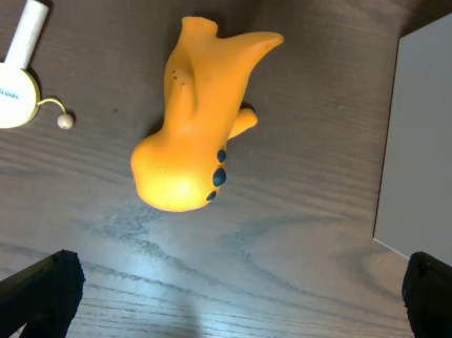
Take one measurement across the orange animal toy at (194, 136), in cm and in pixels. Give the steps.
Real size ≈ 12.8 cm
Edges: (167, 210), (231, 38)
Size in pixels = √((231 − 167)² + (210 − 38)²) = 184 px
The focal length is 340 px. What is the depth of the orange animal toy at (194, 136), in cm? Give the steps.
Depth = focal length × real size / size in pixels = 340 × 12.8 / 184 = 23.7 cm
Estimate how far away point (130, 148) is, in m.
0.284
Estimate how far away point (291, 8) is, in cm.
29.8
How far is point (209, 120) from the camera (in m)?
0.227
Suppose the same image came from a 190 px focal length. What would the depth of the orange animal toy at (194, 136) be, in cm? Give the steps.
Depth = focal length × real size / size in pixels = 190 × 12.8 / 184 = 13.2 cm
